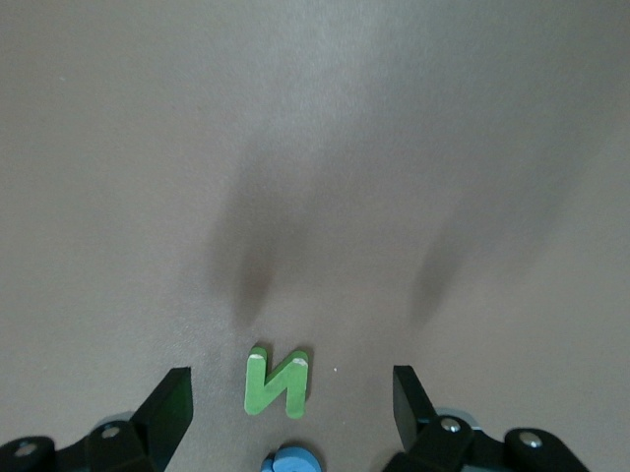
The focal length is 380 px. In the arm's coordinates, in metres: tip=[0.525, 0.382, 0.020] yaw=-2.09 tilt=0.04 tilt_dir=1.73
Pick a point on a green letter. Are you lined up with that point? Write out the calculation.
Green letter: pixel (289, 378)
Where the gripper would land: (296, 350)
Error right in the image ≈ -0.003 m
Error up in the image ≈ -0.013 m
Image right, in the arm's axes = (cos(yaw), sin(yaw)) = (cos(-2.09), sin(-2.09)) = (-0.496, -0.868)
Image up, in the arm's axes = (-sin(yaw), cos(yaw)) = (0.868, -0.496)
Move = error right · image right + error up · image up = -0.003 · (-0.496, -0.868) + (-0.013) · (0.868, -0.496) = (-0.010, 0.009) m
New position = tip + move = (0.525, 0.382) + (-0.010, 0.009) = (0.515, 0.391) m
Distance to move = √((-0.010)² + 0.009²) = 0.013 m
Lined up (within 0.02 m)? 0.013 < 0.02, so yes
